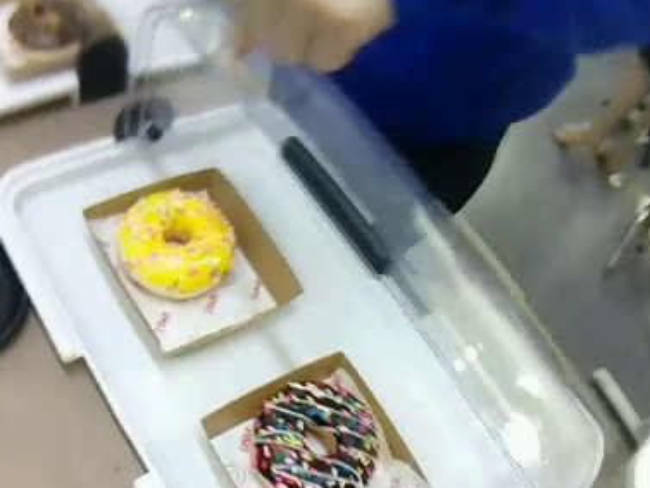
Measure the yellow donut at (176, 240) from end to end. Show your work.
Actual size ≈ 9.1 cm
Opposite edges: (119, 244), (235, 244)
Size in the image = 235 - 119 = 116 px
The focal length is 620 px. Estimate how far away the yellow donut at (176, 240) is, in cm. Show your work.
Depth = focal length · actual size / size in the image = 620 · 9.1 / 116 = 48.6 cm
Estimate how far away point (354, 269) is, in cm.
56.2
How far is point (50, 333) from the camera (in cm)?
43.3
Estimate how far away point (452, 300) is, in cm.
33.0
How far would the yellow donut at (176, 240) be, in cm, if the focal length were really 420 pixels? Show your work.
Depth = focal length · actual size / size in the image = 420 · 9.1 / 116 = 32.9 cm
